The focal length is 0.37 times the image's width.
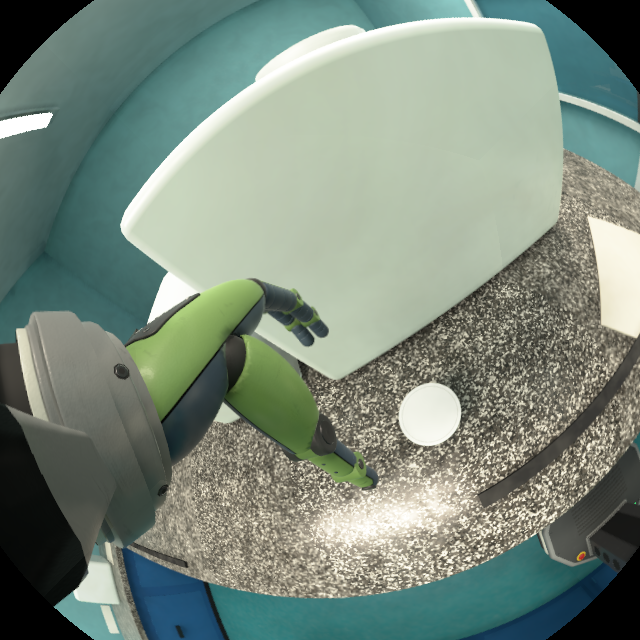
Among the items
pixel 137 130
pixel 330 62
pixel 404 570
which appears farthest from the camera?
pixel 137 130

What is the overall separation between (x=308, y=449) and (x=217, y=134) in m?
0.258

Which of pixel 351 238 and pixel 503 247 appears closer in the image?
pixel 351 238

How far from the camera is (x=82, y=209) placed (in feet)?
6.662

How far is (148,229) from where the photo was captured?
19.9 centimetres

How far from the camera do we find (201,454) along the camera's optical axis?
68.3cm

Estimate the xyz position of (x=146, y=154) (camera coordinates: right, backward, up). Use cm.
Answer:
(-237.0, -203.1, 226.1)

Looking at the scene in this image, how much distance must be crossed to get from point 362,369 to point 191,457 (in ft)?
2.415

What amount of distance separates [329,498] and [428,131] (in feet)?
2.187

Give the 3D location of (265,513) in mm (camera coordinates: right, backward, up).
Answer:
(-142, -460, -505)

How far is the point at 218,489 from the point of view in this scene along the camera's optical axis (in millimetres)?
569

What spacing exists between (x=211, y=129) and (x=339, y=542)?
2.291 feet

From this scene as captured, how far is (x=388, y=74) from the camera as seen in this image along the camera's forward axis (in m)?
0.144

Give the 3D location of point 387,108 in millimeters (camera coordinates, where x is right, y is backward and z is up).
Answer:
(73, -175, 229)

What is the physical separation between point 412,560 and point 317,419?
0.481 meters

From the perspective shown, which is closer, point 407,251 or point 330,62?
point 330,62

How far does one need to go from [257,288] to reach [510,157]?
17.60 inches

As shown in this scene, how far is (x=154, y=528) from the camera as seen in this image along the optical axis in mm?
603

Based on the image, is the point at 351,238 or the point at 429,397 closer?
the point at 351,238

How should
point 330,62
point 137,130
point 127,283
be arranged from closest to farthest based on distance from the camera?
point 330,62 → point 137,130 → point 127,283

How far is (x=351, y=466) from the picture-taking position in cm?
11.1

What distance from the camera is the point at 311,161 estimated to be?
20.7 cm

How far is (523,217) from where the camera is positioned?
1.098 ft
